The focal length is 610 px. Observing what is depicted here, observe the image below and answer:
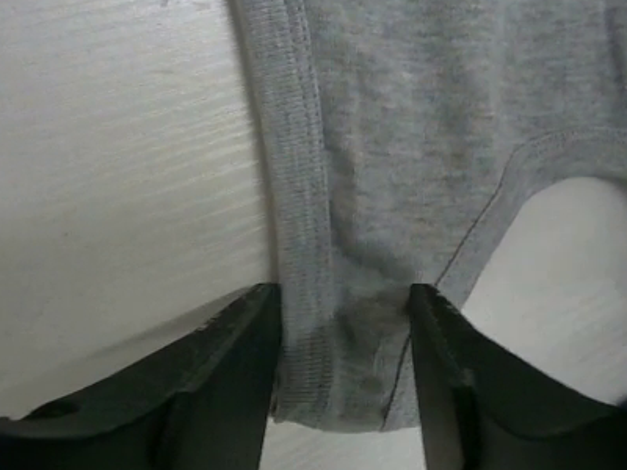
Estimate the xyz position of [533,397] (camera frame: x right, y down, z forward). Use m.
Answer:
(0.028, 0.021, 0.076)

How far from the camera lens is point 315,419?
16.1 cm

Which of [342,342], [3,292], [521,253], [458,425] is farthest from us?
[521,253]

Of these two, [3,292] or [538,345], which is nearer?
[3,292]

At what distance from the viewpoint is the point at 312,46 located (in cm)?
14.4

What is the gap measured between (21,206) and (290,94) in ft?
0.208

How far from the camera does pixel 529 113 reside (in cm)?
17.1

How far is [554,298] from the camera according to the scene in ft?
0.625

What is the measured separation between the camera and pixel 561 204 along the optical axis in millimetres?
184

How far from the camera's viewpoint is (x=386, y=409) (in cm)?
16.5

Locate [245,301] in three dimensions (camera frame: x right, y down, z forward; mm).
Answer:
(-14, 14, 131)

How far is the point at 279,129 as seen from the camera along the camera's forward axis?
14.5 cm

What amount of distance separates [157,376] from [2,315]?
0.064 metres

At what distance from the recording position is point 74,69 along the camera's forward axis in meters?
0.133

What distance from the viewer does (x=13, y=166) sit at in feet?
0.434

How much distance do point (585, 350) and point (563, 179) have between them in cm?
6.1

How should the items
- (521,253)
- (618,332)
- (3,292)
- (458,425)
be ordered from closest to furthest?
(458,425) → (3,292) → (521,253) → (618,332)

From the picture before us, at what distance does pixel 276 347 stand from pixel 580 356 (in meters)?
0.111

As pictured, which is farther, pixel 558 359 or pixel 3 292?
pixel 558 359

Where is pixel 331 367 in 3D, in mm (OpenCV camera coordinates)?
(5, 34, 156)

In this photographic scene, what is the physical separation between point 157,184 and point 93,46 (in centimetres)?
3.2

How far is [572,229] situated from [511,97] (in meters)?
0.050

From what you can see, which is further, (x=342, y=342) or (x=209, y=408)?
(x=342, y=342)
